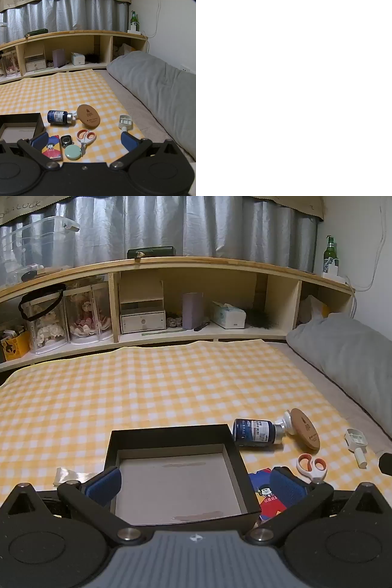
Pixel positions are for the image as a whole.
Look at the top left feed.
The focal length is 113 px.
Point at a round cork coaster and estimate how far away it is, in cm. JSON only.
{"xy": [88, 116], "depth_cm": 41.1}
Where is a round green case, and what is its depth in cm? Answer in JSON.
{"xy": [72, 151], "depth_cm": 30.7}
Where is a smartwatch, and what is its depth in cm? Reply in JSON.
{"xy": [66, 140], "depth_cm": 34.7}
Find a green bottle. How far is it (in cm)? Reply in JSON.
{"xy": [134, 19], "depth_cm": 74.4}
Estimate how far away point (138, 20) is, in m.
0.761
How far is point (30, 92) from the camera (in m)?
0.601
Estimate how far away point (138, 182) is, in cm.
3.8
